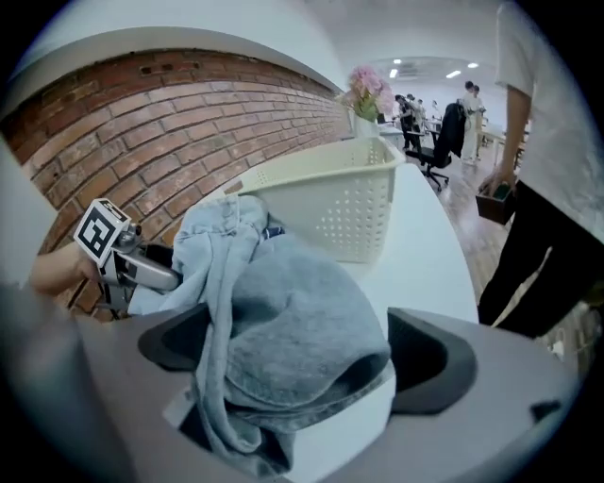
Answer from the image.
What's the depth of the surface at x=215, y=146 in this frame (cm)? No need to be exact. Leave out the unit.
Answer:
41
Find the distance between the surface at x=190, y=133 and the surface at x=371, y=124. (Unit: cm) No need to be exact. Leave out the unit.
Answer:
52
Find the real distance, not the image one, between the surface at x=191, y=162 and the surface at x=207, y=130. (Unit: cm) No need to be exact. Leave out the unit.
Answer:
14
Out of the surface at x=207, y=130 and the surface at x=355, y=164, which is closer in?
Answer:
surface at x=355, y=164
